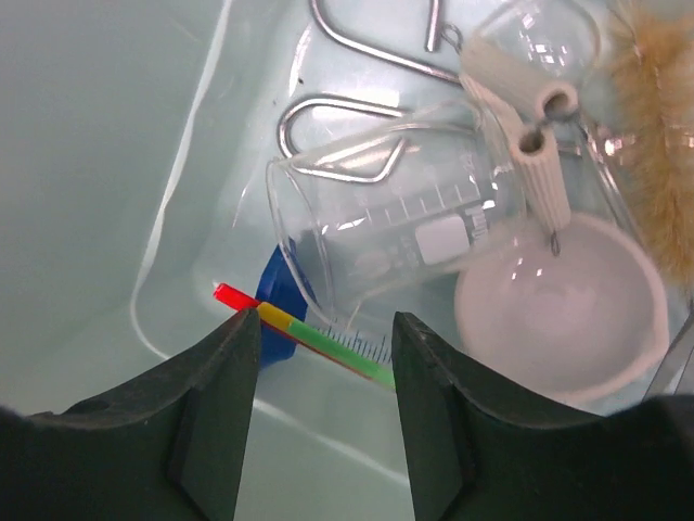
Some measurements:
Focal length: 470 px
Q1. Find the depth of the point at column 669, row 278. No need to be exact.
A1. 177 millimeters

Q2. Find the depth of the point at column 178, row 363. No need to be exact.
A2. 96 millimeters

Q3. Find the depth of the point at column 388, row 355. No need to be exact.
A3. 210 millimeters

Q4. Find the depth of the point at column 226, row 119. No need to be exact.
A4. 191 millimeters

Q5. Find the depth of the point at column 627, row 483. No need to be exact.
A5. 38 millimeters

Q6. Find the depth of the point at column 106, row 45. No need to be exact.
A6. 189 millimeters

